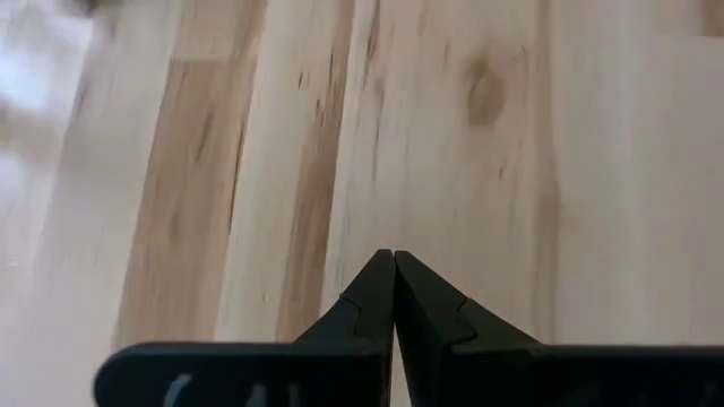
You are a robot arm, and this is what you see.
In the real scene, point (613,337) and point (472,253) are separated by 2.5 inches, point to point.
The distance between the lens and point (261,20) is 7.1 inches.
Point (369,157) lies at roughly 6.5 inches from the camera.
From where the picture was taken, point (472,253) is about 6.1 inches away.
